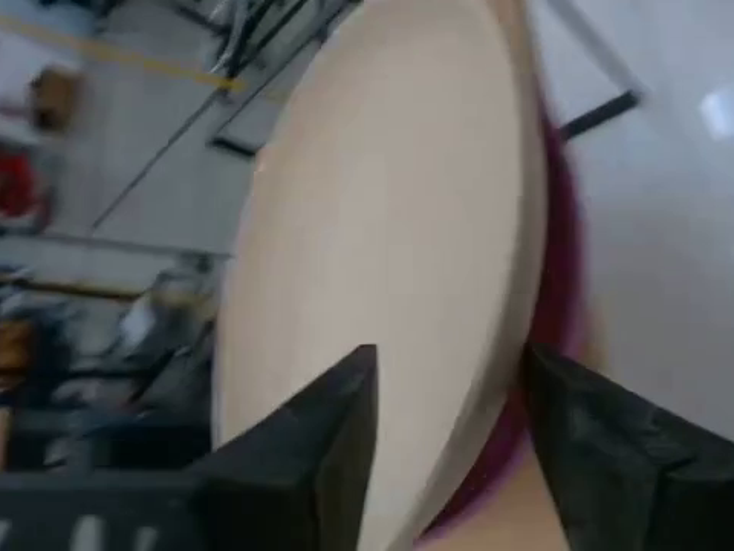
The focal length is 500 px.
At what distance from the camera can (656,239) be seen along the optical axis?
10.42 inches

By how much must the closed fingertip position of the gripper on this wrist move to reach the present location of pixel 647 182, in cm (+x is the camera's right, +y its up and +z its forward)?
(14.2, 7.4, 16.5)

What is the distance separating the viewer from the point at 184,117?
3352 mm

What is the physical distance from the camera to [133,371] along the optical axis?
270.1cm

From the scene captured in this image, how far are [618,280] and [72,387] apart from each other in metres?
2.828

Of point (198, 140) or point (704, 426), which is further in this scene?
point (198, 140)

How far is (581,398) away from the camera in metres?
0.075

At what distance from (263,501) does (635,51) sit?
338mm

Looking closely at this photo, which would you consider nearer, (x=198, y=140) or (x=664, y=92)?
(x=664, y=92)

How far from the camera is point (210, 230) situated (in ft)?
9.236

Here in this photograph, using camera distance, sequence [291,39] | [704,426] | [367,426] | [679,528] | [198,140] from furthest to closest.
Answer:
[198,140] > [291,39] > [704,426] > [367,426] > [679,528]

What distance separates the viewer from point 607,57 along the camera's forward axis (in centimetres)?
30.2

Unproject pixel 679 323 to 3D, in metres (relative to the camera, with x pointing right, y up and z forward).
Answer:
(0.169, -0.026, 0.250)

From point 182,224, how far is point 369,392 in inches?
128.02

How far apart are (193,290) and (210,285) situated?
208 millimetres

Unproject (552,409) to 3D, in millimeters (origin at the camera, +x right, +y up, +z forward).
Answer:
(34, -25, 88)

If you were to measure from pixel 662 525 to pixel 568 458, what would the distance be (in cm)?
2.6

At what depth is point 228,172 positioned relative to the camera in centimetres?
274.8

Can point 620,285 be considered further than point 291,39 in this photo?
No

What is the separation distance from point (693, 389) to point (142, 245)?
3.736 m

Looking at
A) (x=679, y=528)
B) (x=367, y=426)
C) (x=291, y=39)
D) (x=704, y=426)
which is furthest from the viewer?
(x=291, y=39)

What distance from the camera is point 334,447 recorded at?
0.065 m

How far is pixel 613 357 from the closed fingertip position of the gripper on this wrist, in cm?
20.9

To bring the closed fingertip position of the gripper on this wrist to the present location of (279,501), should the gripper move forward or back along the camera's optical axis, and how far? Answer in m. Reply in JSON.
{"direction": "back", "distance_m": 0.059}

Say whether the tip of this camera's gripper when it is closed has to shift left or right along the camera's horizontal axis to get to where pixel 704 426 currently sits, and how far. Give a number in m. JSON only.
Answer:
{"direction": "right", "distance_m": 0.152}

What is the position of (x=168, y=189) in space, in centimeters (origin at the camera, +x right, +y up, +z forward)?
(-128.8, 56.6, 338.9)

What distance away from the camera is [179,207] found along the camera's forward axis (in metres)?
3.208
